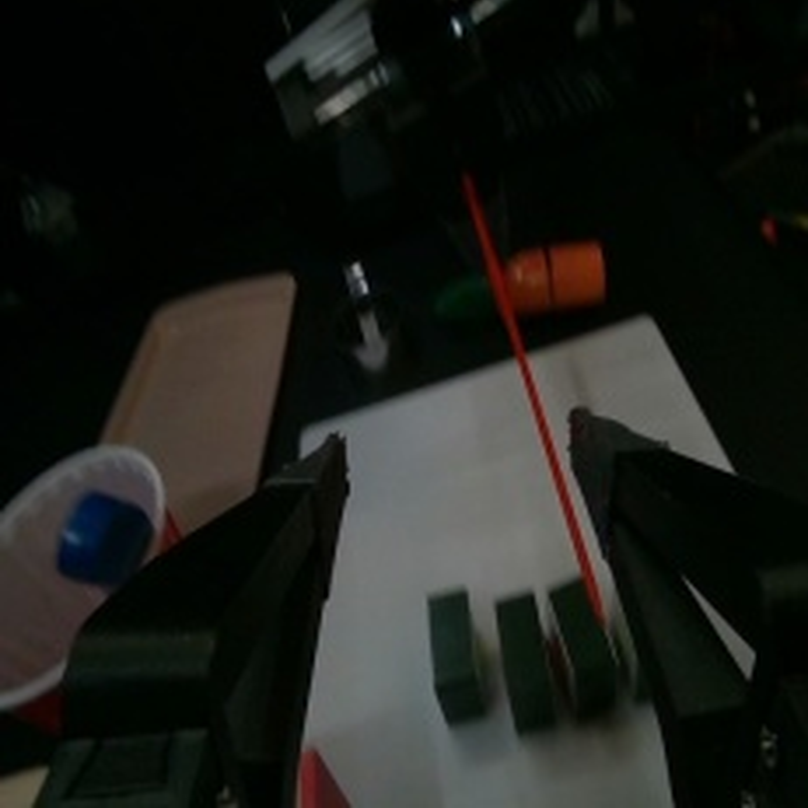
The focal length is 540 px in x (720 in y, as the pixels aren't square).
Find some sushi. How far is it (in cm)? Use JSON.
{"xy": [526, 648], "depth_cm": 23.8}
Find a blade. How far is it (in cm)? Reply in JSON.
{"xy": [466, 299], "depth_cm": 42.3}
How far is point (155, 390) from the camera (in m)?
0.47
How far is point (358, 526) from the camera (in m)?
0.34
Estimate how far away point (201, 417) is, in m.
0.43
